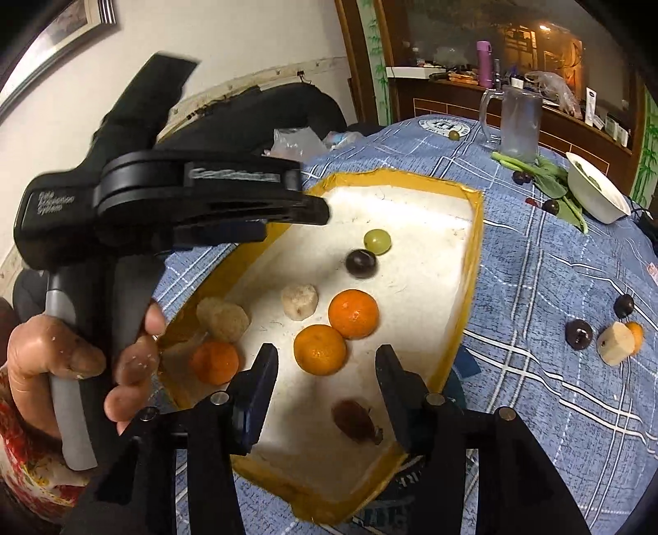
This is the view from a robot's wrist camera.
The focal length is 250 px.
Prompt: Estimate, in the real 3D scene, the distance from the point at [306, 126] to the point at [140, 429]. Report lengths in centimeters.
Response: It comes to 127 centimeters.

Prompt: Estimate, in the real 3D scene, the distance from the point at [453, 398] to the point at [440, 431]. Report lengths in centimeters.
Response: It comes to 10 centimeters.

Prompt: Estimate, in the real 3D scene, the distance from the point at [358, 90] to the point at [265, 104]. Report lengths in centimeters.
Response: It comes to 62 centimeters.

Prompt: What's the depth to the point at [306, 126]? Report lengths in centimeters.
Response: 104 centimeters or so.

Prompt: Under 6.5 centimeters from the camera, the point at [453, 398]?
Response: no

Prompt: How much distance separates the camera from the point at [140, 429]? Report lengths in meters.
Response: Maybe 0.05 meters.

